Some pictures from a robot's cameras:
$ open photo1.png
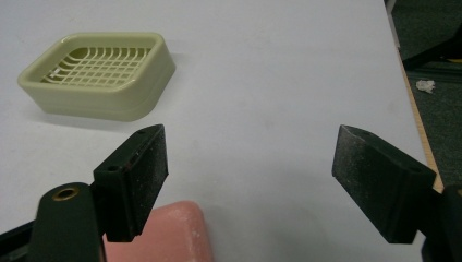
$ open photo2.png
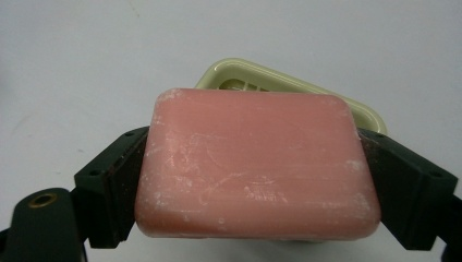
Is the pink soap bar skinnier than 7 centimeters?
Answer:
yes
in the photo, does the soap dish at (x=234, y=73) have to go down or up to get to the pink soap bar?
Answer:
down
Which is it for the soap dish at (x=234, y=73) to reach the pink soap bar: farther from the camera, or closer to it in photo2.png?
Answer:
closer
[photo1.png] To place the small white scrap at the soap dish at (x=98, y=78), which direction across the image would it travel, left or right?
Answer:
left
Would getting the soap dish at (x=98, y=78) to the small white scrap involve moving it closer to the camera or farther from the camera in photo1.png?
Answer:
farther
